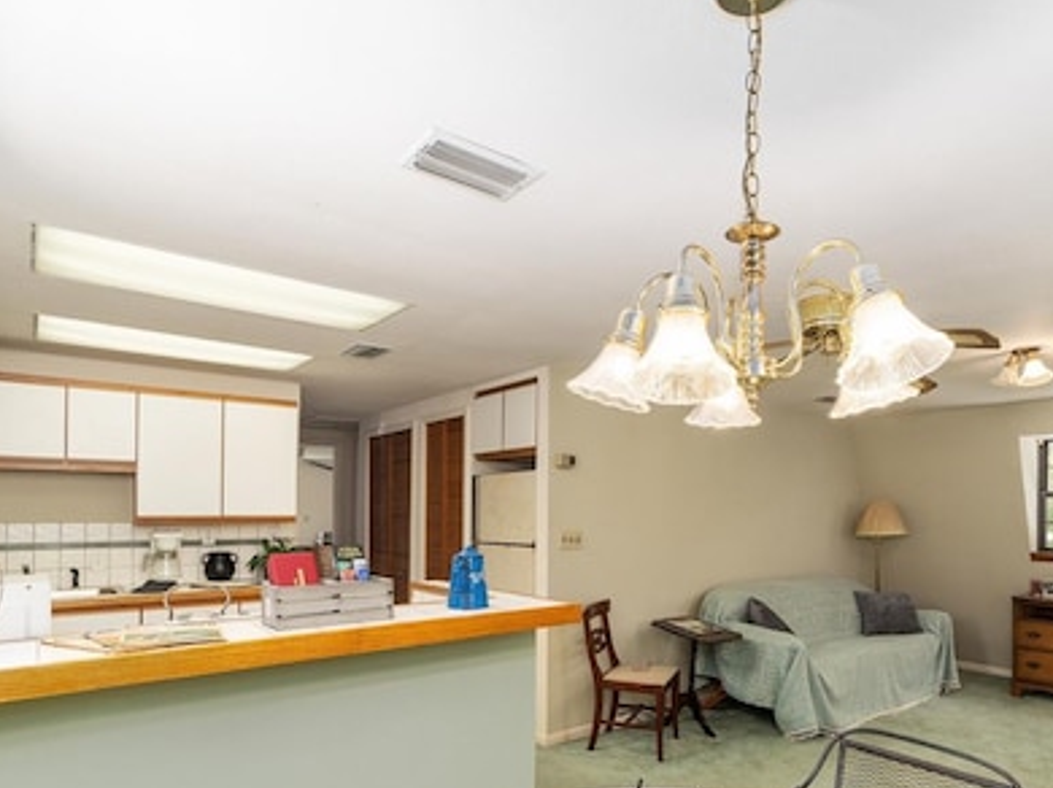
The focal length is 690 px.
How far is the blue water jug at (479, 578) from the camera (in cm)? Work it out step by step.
Endpoints: (478, 546), (480, 609)
Real size: about 23.4 cm
Size in pixels = sqrt((480 - 478)^2 + (609 - 546)^2) = 63 px
Distance = focal length * real size / size in pixels = 690 * 23.4 / 63 = 256.3 cm
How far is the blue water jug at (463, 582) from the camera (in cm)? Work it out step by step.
Endpoints: (469, 545), (463, 610)
Real size: about 24.0 cm
Size in pixels = sqrt((469 - 463)^2 + (610 - 545)^2) = 65 px
Distance = focal length * real size / size in pixels = 690 * 24.0 / 65 = 254.8 cm
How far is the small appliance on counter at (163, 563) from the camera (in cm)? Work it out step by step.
Endpoints: (170, 532), (167, 587)
Real size: about 36.2 cm
Size in pixels = sqrt((170 - 167)^2 + (587 - 532)^2) = 55 px
Distance = focal length * real size / size in pixels = 690 * 36.2 / 55 = 454.1 cm
